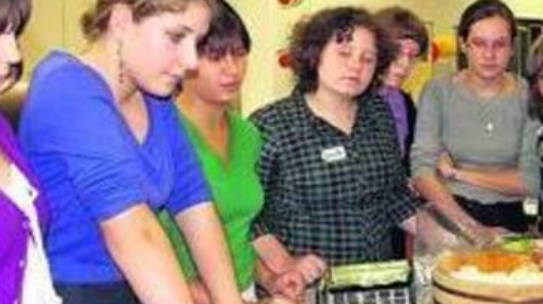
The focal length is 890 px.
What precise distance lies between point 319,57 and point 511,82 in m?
1.04

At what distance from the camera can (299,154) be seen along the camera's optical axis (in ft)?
6.86

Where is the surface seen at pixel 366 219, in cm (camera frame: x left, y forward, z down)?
(-23, 212, 16)

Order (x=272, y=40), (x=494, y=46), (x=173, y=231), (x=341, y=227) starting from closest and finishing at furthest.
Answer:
(x=173, y=231) < (x=341, y=227) < (x=494, y=46) < (x=272, y=40)

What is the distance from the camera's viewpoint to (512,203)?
113 inches

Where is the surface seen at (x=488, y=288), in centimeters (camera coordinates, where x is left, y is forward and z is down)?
(-39, 158, 24)

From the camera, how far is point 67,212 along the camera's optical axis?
1.44 meters

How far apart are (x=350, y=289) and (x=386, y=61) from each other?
902mm

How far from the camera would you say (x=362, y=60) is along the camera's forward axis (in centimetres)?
218

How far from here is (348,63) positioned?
2.16 metres

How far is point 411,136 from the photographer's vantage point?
10.3ft

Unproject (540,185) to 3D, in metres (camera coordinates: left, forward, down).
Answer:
(-0.74, 2.45, 0.09)

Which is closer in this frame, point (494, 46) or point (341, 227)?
point (341, 227)

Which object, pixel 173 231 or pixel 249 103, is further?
pixel 249 103

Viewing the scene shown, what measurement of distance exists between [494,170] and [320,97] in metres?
0.94

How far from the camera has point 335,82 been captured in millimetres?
2153

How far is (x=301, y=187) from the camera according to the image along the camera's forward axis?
2.09 m

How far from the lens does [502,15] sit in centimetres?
293

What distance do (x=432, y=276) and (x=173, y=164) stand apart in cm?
54

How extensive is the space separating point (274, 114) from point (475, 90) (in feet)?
3.46

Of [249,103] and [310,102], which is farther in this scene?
[249,103]

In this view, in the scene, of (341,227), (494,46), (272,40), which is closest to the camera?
(341,227)

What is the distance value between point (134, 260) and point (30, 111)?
30 centimetres
